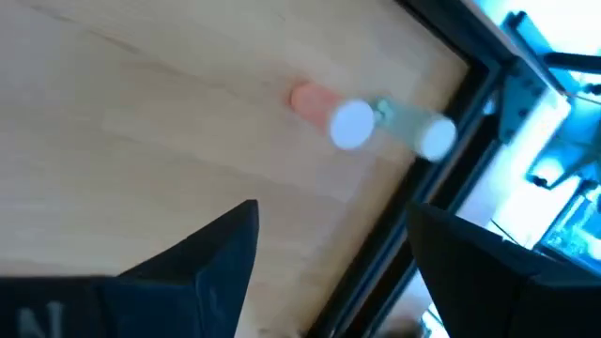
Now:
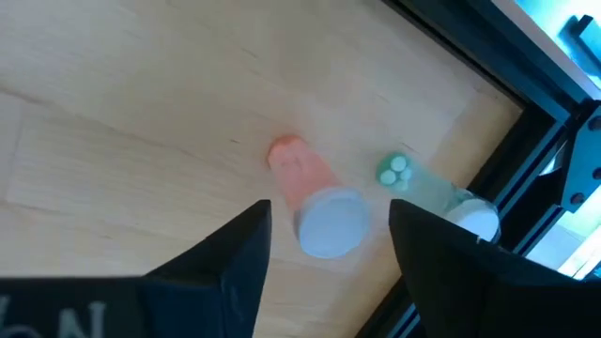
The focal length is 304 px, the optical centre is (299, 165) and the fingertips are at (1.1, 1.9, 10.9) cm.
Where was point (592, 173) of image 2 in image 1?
[518, 112]
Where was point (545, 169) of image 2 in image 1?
[486, 110]
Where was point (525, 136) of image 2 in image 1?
[471, 86]
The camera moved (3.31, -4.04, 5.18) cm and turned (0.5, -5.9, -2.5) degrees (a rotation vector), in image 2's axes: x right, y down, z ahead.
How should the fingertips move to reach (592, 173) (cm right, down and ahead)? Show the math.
Match in image 1: (518, 112)
Lens distortion: small
With the camera's turn undone = (518, 112) rotated by (-0.5, 5.9, 2.5) degrees = (572, 121)
Disparity in y = 121 - 173 = -52 px
Pixels from centre = 121 - 165 = -44 px
Depth = (focal length × move down - pixels from centre × move ahead) / disparity = (304 × (-4.04) - (-44) × 5.18) / (-52) = (-1228.16 - (-227.92)) / (-52) = -1000.24 / (-52) = 19.2 cm
Right of the camera ≈ 18.8 cm
Down from the camera ≈ 0.5 cm
From the fingertips = (right, down, depth) - fingertips = (18.8, 0.5, 19.2) - (1.1, 1.9, 10.9) = (17.7, -1.4, 8.3) cm
Between the fingers? no
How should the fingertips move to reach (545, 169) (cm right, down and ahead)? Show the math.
Match in image 1: (486, 110)
Lens distortion: small
With the camera's turn undone = (486, 110) rotated by (-0.5, 5.9, 2.5) degrees = (534, 118)
Disparity in y = 118 - 169 = -51 px
Pixels from centre = 118 - 165 = -47 px
Depth = (focal length × move down - pixels from centre × move ahead) / disparity = (304 × (-4.04) - (-47) × 5.18) / (-51) = (-1228.16 - (-243.46)) / (-51) = -984.7 / (-51) = 19.3 cm
Right of the camera ≈ 15.8 cm
Down from the camera ≈ 0.2 cm
From the fingertips = (right, down, depth) - fingertips = (15.8, 0.2, 19.3) - (1.1, 1.9, 10.9) = (14.7, -1.7, 8.4) cm
Between the fingers? no
